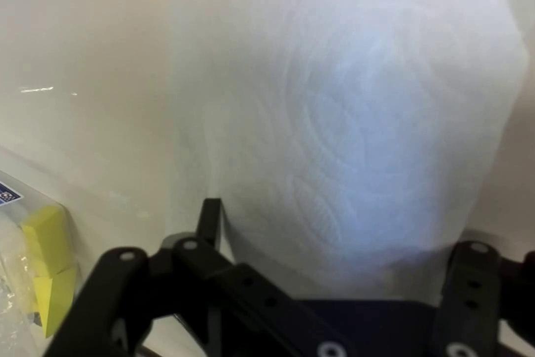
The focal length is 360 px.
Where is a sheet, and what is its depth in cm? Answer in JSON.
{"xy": [365, 129], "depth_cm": 13.1}
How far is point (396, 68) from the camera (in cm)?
12.1
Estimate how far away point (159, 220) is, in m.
0.258
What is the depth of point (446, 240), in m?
0.135
